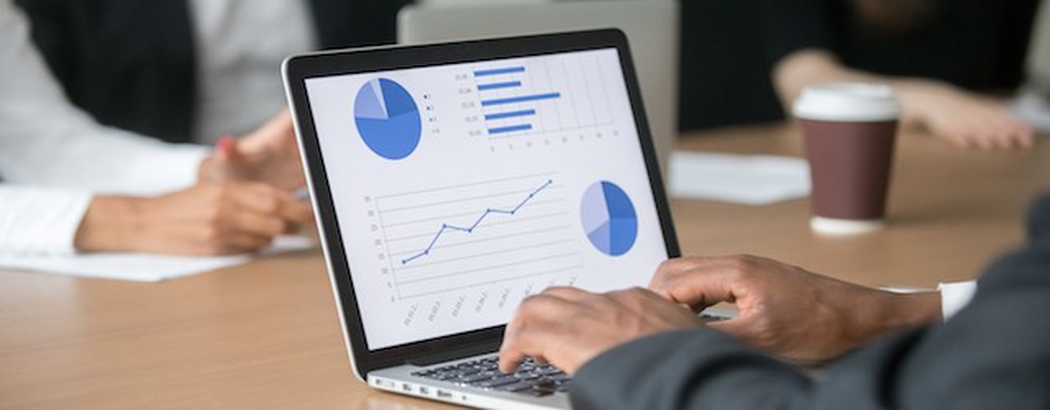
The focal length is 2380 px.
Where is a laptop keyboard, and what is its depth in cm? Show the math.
Position in the image: (502, 381)
Edges: (414, 373), (568, 381)
Apparent span = √((568 − 414)² + (381 − 373)²) = 154 px
Physical span ≈ 9.3 cm
Distance from the camera = focal length × physical span / apparent span = 2380 × 9.3 / 154 = 143.7 cm
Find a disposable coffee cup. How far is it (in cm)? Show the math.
Position in the image: (849, 153)
Edges: (849, 84), (849, 233)
Apparent span = 233 − 84 = 149 px
Physical span ≈ 12.9 cm
Distance from the camera = focal length × physical span / apparent span = 2380 × 12.9 / 149 = 206.1 cm
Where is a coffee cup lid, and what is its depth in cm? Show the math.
Position in the image: (847, 102)
Edges: (794, 104), (898, 104)
Apparent span = 898 − 794 = 104 px
Physical span ≈ 8.9 cm
Distance from the camera = focal length × physical span / apparent span = 2380 × 8.9 / 104 = 203.7 cm
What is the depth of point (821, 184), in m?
2.07
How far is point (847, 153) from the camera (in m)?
2.04
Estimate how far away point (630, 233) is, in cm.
163.7
